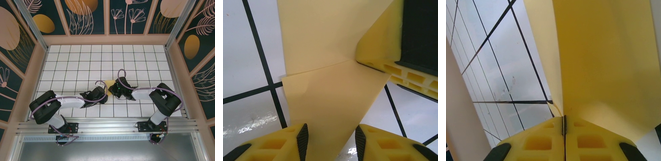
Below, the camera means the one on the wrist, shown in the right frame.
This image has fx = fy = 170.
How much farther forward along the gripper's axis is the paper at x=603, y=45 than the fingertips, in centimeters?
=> 2.0cm.
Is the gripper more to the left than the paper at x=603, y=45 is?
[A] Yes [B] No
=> A
